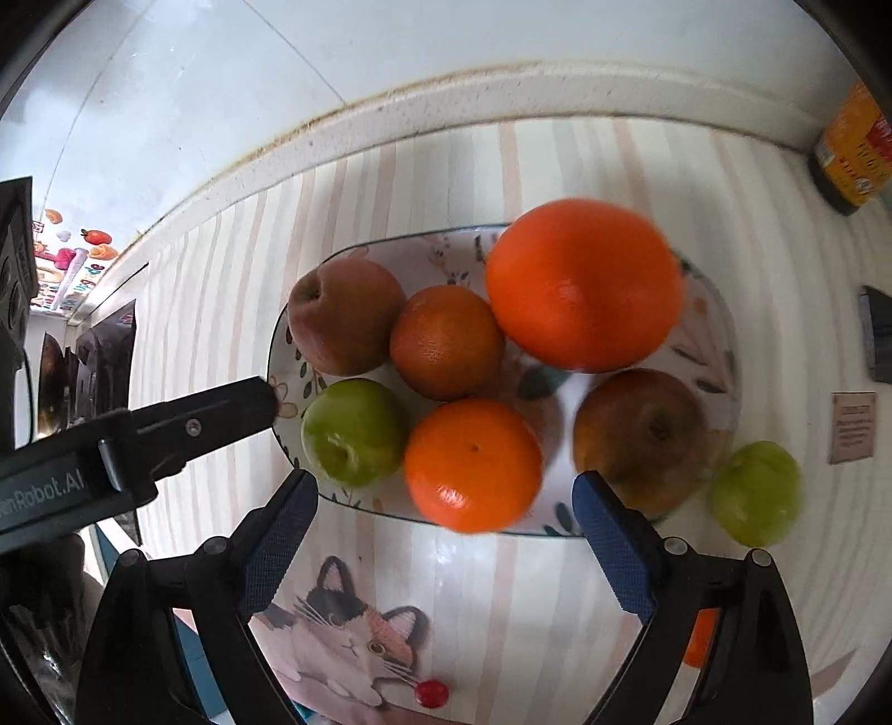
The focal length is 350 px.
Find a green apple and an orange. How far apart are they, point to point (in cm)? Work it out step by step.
Green apple: at (354, 431), depth ≈ 15.5 cm
Orange: at (583, 280), depth ≈ 10.7 cm
Gap in the image plane ≈ 10.6 cm
Depth gap = 15.5 − 10.7 = 4.8 cm
Straight-line distance = √(gap in the image plane² + depth gap²) = √(10.6² + 4.8²) = 11.6 cm
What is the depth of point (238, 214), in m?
0.29
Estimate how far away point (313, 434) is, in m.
0.16
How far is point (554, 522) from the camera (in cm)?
15.3
